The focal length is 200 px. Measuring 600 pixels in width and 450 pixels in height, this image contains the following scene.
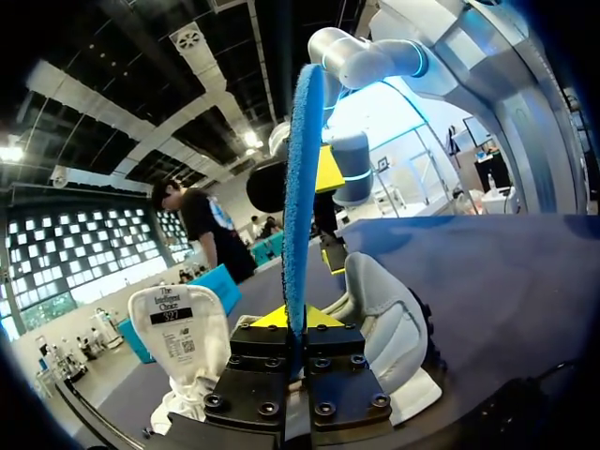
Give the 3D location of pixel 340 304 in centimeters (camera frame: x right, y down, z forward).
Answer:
(3.3, 5.7, 14.3)

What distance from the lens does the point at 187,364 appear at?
0.365 ft

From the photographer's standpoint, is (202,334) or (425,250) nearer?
(202,334)

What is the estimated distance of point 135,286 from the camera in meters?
5.258

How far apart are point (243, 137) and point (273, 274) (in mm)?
6767

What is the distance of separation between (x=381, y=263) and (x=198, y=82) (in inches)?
219.98

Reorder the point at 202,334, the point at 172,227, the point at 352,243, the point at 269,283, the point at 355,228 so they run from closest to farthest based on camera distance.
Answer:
the point at 202,334
the point at 352,243
the point at 269,283
the point at 355,228
the point at 172,227

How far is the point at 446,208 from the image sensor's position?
238.9 centimetres

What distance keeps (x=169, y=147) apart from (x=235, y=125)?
233.2 centimetres

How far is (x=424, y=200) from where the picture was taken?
9.047ft

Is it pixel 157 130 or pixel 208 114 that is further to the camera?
pixel 208 114

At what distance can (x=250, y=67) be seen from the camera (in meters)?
3.750

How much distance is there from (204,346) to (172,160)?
7.618 m

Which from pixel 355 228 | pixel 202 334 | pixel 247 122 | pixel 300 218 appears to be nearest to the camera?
pixel 300 218

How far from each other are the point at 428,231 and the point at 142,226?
29.050 feet

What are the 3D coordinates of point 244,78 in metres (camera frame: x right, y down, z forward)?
(-1.449, -4.069, 4.037)

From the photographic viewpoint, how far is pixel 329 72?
378mm

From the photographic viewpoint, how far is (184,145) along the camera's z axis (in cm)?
530.2

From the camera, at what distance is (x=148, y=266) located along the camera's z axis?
19.813 feet

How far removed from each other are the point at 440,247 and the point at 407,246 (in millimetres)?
96

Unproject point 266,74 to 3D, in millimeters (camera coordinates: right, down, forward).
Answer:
(-862, -4250, 4156)

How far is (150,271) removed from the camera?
6.055m

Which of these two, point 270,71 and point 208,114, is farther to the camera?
point 208,114
